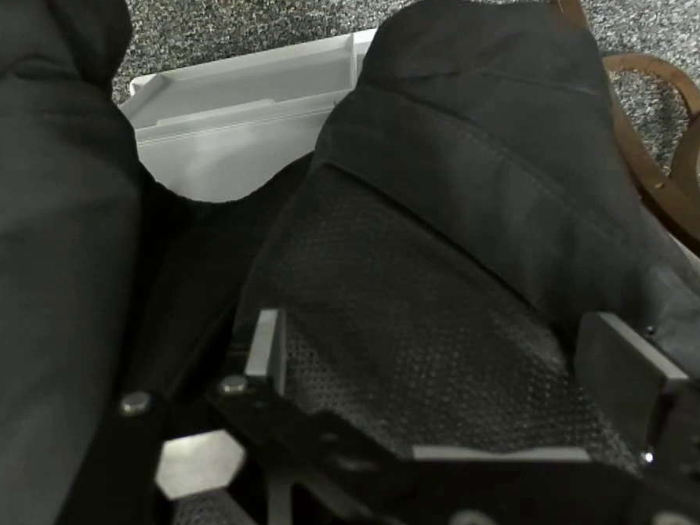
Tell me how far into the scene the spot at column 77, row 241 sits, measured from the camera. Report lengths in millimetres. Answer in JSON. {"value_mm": 215}
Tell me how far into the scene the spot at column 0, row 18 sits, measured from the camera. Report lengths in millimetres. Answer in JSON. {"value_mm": 238}
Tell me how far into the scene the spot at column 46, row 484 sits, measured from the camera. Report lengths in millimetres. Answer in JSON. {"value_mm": 172}
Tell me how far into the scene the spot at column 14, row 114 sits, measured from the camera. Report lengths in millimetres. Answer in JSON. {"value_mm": 223}
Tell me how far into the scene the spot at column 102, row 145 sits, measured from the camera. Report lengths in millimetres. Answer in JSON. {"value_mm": 246}
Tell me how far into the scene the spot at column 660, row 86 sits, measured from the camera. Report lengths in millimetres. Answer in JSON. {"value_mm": 811}
